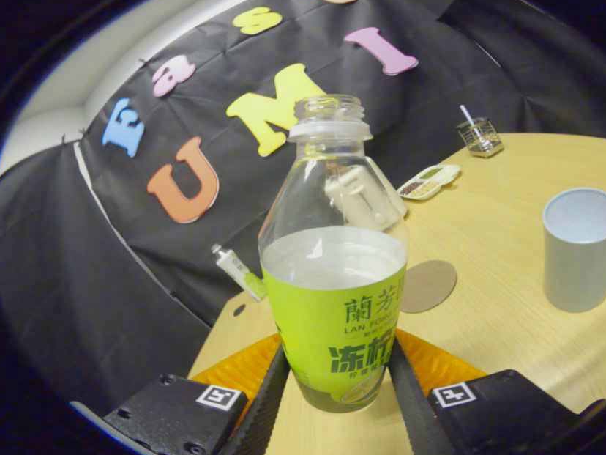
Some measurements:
Estimate depth: the small tube at pixel (239, 270). (Unit: cm) Just the number.
58
What depth would a depth sensor at the camera report for the point at (214, 278), in cm? Just the number.
83
What distance separates the lime-green label at pixel (334, 297) from the camera, in cm? Just the number.
7
Tell me how far into the scene the round brown coaster at pixel (428, 285) sits, measured from the camera. (Unit: cm) Just the number.
26
camera to the shallow white dish at pixel (429, 182) distance pls
(Unit: cm) Just the number.
54
Tell me: the point at (227, 170) or the point at (308, 390), which is nearer the camera?
point at (308, 390)
what depth is the point at (402, 118) at
(Unit: cm) Just the number.
64
Camera distance of the point at (444, 261), in cm? Just the number.
28
